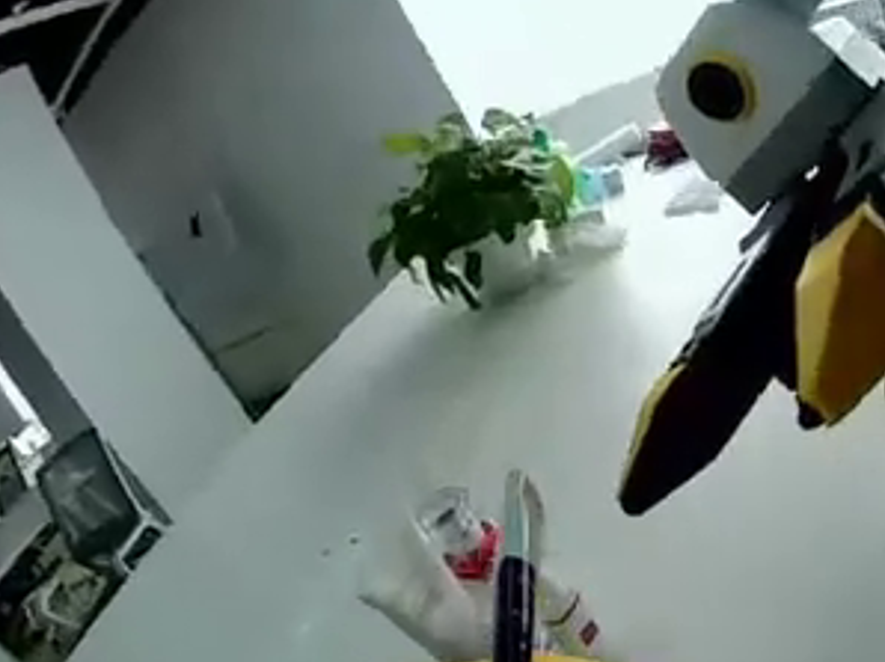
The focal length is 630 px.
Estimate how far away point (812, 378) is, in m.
0.128
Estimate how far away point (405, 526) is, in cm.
35.9
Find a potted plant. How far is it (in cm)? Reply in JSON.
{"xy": [497, 179], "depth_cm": 105.2}
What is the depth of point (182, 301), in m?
3.670
